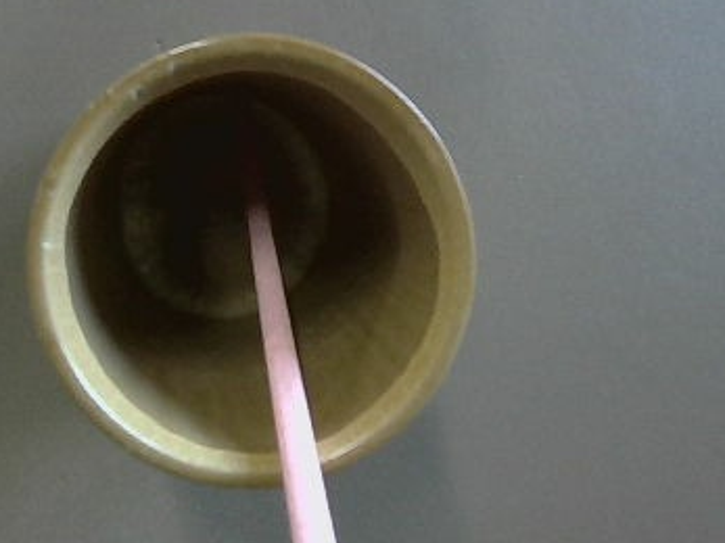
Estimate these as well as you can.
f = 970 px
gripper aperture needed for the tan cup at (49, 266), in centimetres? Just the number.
8.1
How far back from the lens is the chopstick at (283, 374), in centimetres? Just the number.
18.5
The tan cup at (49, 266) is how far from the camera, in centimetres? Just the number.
17.3
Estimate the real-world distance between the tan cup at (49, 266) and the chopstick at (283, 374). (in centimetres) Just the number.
4.9
